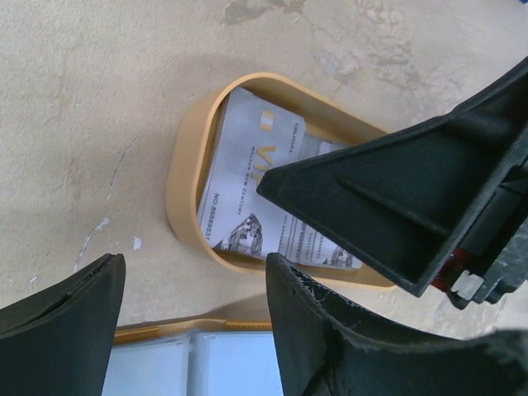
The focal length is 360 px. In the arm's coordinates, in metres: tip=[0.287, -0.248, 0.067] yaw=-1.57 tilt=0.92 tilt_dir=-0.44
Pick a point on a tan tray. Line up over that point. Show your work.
Tan tray: at (334, 125)
Spot straight below the gripper: (148, 244)
Gap right in the image ≈ 0.112 m
Gap up in the image ≈ 0.072 m
Image right, in the arm's axes = (cos(yaw), sin(yaw)) = (cos(-1.57), sin(-1.57)) = (0.001, -1.000)
Image up, in the arm's axes = (-sin(yaw), cos(yaw)) = (1.000, 0.001)
Move = gap right × image right + gap up × image up = 0.112 × (0.001, -1.000) + 0.072 × (1.000, 0.001) = (0.072, -0.112) m
Goal = tip + move = (0.287, -0.248) + (0.072, -0.112) = (0.359, -0.360) m
Length of the move = √(0.072² + (-0.112)²) = 0.133 m
Lined up before the move (within 0.02 m)? 0.133 ≥ 0.02, so no
